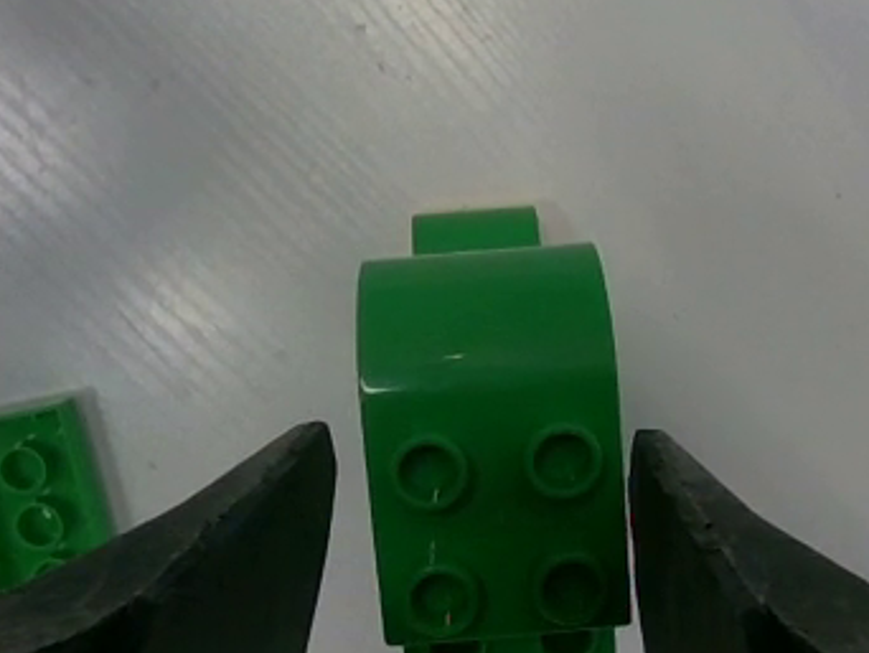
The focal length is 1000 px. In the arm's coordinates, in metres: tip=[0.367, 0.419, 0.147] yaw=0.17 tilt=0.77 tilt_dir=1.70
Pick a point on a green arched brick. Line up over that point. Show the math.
Green arched brick: at (489, 445)
Where the gripper would land: (477, 449)
Error right in the picture ≈ 0.001 m
Error up in the picture ≈ 0.003 m
Picture right, in the arm's axes = (cos(yaw), sin(yaw)) = (cos(0.17), sin(0.17)) = (0.986, 0.169)
Picture up, in the arm's axes = (-sin(yaw), cos(yaw)) = (-0.169, 0.986)
Move = error right * picture right + error up * picture up = 0.001 * (0.986, 0.169) + 0.003 * (-0.169, 0.986) = (0.000, 0.003) m
Target = tip + move = (0.367, 0.419) + (0.000, 0.003) = (0.367, 0.422) m
Distance to move = sqrt(0.000^2 + 0.003^2) = 0.003 m
Already lined up (within 0.02 m)? 0.003 < 0.02, so yes
